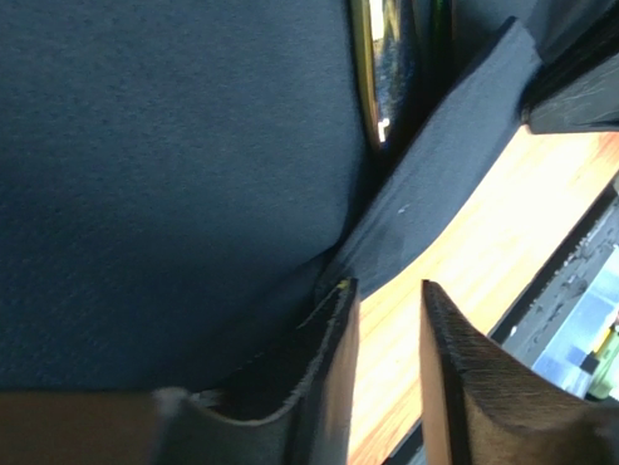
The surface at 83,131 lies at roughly 3 in from the camera.
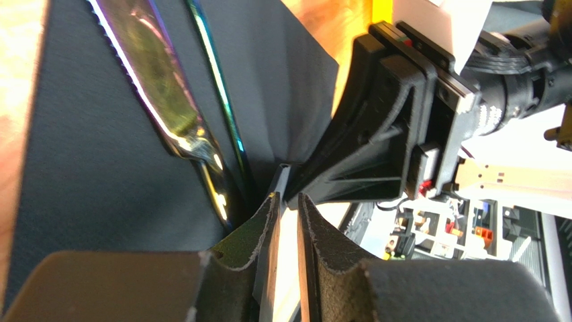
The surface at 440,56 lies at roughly 5 in from the camera.
